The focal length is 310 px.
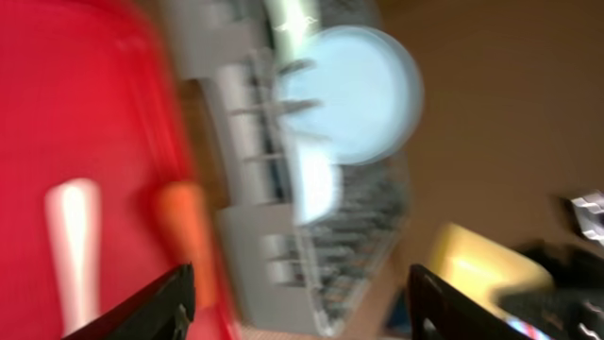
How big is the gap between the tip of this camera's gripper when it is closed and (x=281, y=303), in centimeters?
28.1

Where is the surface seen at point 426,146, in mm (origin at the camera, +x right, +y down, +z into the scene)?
(357, -70, 882)

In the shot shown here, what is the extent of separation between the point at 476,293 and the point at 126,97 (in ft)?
1.185

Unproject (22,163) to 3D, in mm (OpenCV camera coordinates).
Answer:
(-191, -5, 207)

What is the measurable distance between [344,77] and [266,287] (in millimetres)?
294

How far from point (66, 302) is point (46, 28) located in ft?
0.667

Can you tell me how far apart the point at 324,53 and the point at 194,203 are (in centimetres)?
27.2

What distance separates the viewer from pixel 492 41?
29.79 inches

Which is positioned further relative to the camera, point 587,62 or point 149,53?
point 587,62

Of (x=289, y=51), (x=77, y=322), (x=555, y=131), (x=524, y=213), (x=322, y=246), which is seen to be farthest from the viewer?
(x=524, y=213)

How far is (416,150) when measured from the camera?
89.7 centimetres

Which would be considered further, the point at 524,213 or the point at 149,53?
the point at 524,213

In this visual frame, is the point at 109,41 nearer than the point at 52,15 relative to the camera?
No

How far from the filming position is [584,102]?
0.699m

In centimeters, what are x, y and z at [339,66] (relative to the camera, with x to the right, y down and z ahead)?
(5.2, -14.6, 42.8)

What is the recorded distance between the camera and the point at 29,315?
7.94 inches

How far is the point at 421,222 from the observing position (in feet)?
3.081

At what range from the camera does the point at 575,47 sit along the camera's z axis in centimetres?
68.8

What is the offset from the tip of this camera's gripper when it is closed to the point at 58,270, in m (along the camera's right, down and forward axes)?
(-0.174, 0.037, 0.121)

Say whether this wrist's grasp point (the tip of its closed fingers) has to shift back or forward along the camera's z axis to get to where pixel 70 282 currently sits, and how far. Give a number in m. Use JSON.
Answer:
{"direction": "forward", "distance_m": 0.123}

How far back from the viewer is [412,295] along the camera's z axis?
91 mm

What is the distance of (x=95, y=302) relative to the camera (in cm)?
23.4

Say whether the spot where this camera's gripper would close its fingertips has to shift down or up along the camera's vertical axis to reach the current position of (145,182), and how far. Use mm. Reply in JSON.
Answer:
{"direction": "up", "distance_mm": 23}

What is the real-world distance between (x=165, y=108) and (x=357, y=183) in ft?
1.344

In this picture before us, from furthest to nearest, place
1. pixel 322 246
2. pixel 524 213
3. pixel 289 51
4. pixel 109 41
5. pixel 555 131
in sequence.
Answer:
pixel 524 213
pixel 555 131
pixel 322 246
pixel 289 51
pixel 109 41

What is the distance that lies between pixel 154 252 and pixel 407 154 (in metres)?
0.785

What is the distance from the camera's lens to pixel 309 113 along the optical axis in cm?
44.5
